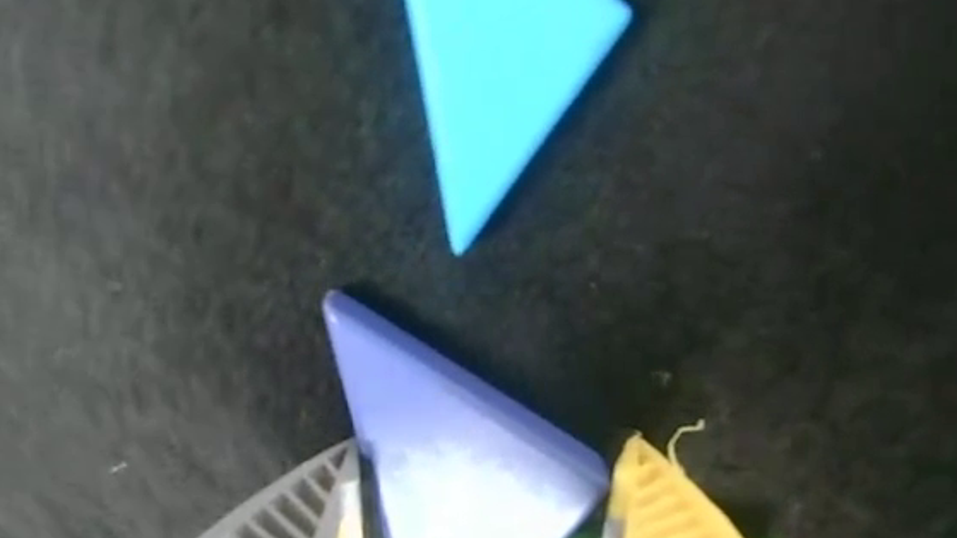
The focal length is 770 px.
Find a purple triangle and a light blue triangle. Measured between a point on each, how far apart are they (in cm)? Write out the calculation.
Purple triangle: at (463, 487), depth ≈ 10.9 cm
Light blue triangle: at (497, 59), depth ≈ 9.4 cm
Difference across the image ≈ 5.5 cm
Depth difference = 10.9 - 9.4 = 1.5 cm
Total distance = √(difference across the image² + depth difference²) = √(5.5² + 1.5²) = 5.7 cm
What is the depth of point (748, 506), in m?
0.121
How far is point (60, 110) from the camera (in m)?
0.100
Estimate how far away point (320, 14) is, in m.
0.094
